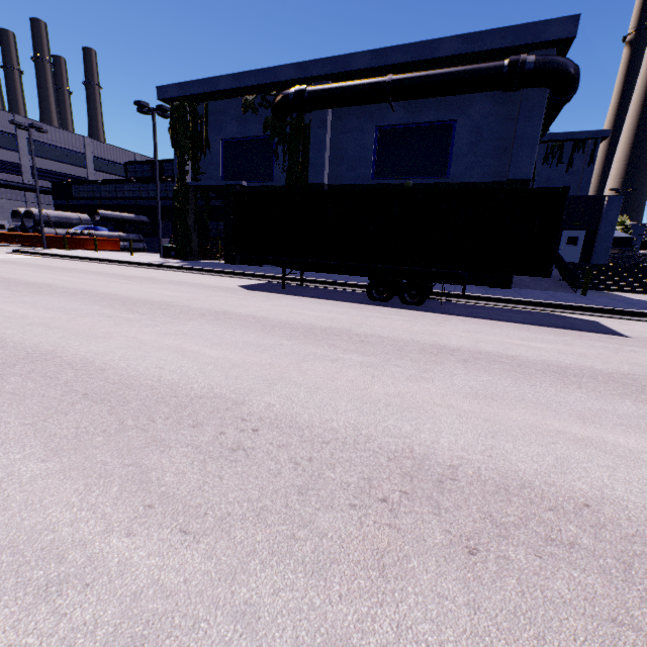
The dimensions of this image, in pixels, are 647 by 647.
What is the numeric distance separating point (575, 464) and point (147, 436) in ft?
11.9

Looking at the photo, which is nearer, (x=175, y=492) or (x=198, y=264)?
(x=175, y=492)

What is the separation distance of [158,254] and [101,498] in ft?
115

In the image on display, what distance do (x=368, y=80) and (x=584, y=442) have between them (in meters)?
17.3

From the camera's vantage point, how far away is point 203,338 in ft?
18.5

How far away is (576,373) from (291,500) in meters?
5.02

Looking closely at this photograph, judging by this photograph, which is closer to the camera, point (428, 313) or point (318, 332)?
point (318, 332)

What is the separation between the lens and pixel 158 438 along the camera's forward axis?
2.74m

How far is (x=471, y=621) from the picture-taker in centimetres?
150

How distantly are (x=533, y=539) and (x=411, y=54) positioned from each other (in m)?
18.8

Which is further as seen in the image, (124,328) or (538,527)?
(124,328)

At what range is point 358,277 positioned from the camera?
56.1 ft

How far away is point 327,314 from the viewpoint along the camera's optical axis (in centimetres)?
827

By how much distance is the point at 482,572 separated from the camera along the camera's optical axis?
174 centimetres

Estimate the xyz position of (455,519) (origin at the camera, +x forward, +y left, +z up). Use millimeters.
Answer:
(2084, -850, -1260)

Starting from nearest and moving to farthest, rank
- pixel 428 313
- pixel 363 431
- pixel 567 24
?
pixel 363 431, pixel 428 313, pixel 567 24

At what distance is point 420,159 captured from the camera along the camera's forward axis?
16484mm

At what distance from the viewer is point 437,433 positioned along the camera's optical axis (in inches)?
121

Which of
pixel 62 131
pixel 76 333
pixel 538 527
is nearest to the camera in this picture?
pixel 538 527

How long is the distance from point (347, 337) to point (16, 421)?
15.4 feet

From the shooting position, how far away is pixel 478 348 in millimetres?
6059

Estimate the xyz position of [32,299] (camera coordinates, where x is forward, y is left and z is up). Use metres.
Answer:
(7.97, 7.16, 0.59)

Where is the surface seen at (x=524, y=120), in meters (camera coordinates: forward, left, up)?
(14.09, -8.74, 8.83)
